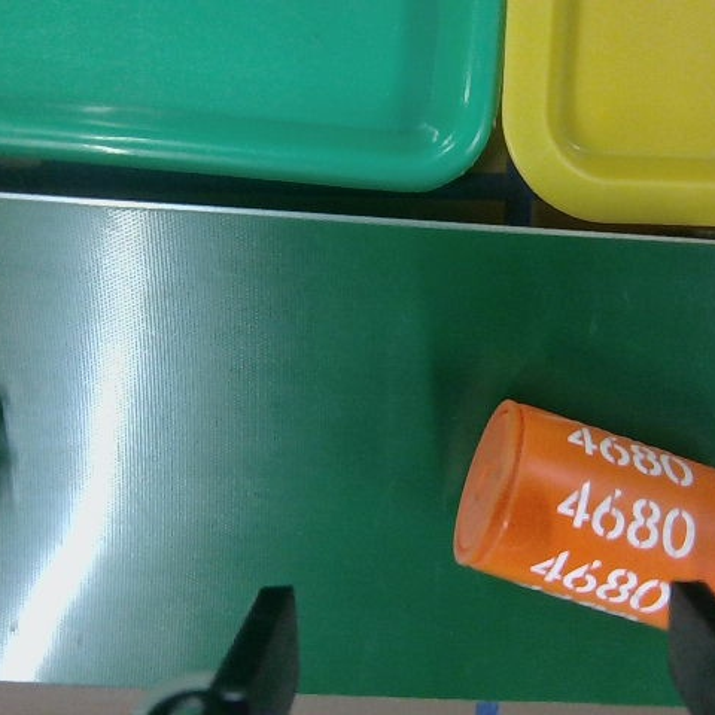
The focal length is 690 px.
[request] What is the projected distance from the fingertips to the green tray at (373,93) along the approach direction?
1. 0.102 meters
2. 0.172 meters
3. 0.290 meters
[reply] 1
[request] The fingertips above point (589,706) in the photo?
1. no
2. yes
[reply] 2
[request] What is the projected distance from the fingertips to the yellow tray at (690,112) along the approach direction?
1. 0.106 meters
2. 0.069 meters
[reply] 1
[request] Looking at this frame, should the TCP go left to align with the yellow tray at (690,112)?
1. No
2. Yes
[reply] 1
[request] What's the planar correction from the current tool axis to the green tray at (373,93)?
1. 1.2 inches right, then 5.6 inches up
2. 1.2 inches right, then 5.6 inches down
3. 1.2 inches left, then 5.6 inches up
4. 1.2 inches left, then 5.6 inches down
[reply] 3
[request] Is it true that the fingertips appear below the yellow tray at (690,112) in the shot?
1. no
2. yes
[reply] 2
